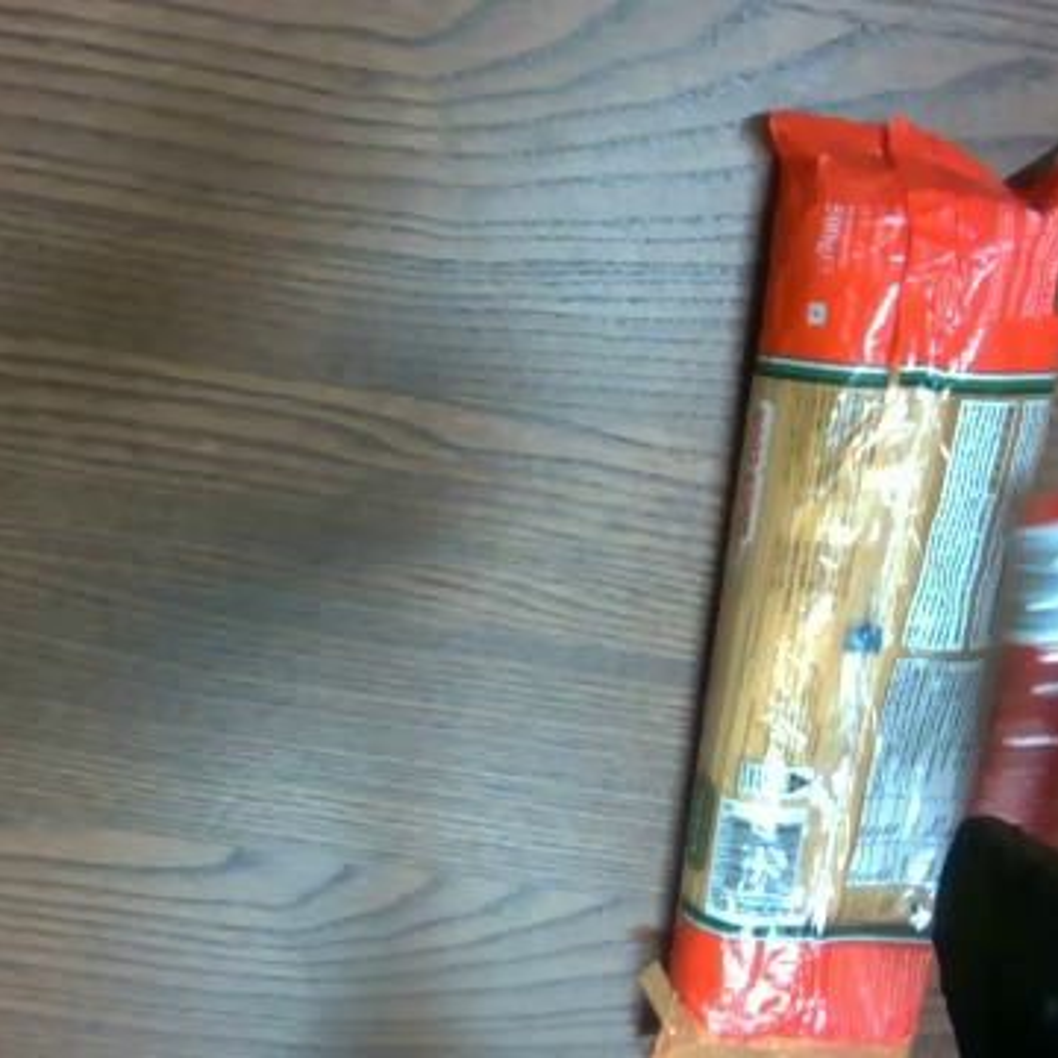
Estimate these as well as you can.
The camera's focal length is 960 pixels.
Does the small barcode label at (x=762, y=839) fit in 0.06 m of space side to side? Yes
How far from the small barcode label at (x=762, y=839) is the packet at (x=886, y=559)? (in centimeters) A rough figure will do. 9 cm
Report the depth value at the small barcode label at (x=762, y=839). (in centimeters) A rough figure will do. 30 cm
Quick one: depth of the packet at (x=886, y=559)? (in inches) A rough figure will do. 11 in
